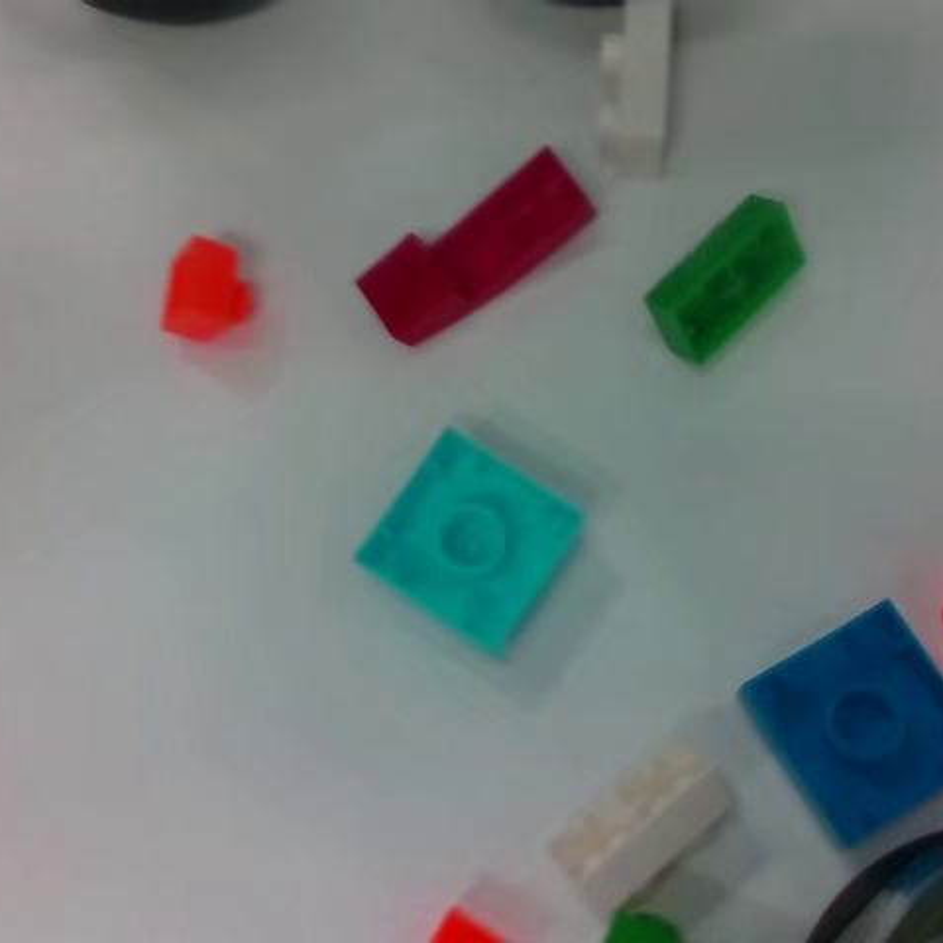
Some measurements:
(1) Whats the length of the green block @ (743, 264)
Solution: 3.3 cm.
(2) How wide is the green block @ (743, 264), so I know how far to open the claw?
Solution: 1.7 cm.
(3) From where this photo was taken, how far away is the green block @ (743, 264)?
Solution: 23.5 cm.
